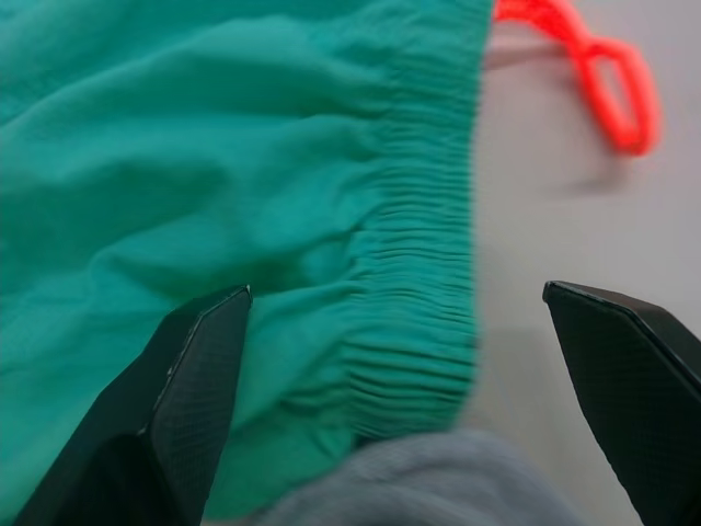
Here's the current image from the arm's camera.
Prompt: Judging from the image, how far is the spot at pixel (328, 23) from the spot at pixel (299, 209)?
Options: 0.050 m | 0.033 m
Response: 0.050 m

Prompt: distance from camera to the spot at pixel (328, 23)?
Options: 0.160 m | 0.232 m | 0.110 m | 0.076 m
Response: 0.110 m

Prompt: What depth would a depth sensor at the camera report for the spot at pixel (299, 209)?
Options: 0.071 m | 0.147 m | 0.050 m | 0.102 m
Response: 0.102 m

Prompt: What is the distance between the camera and the spot at pixel (455, 71)?
Options: 0.174 m | 0.108 m
Response: 0.108 m

Prompt: What distance is the spot at pixel (287, 479) from the camera at?
Options: 0.195 m | 0.092 m
Response: 0.092 m

